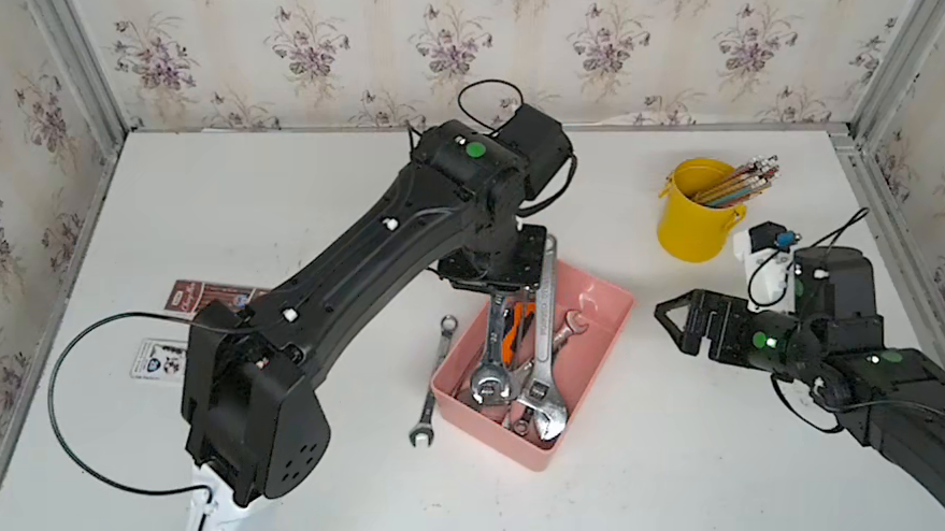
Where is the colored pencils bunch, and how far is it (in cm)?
(744, 183), 96.3 cm
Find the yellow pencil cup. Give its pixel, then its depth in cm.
(685, 225), 100.4 cm
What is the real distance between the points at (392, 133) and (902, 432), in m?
0.855
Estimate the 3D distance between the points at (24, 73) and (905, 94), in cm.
124.7
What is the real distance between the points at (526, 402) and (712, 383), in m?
0.233
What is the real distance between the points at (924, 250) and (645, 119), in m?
0.446
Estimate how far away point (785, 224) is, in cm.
80.3
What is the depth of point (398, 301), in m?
0.589
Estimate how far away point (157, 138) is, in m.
1.231
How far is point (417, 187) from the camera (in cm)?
58.9
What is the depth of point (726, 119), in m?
1.267
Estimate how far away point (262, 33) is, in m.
1.139
